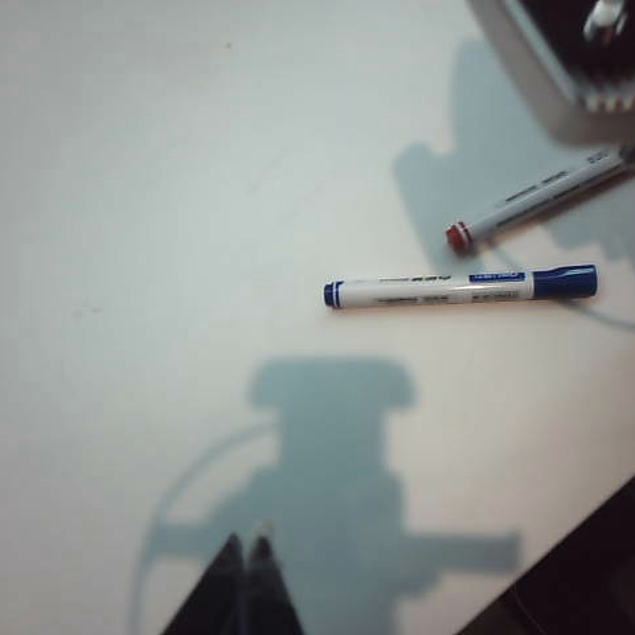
- how far the blue-capped marker at column 562, row 283 from gripper fingers
[inches] Number only.
= 10.6
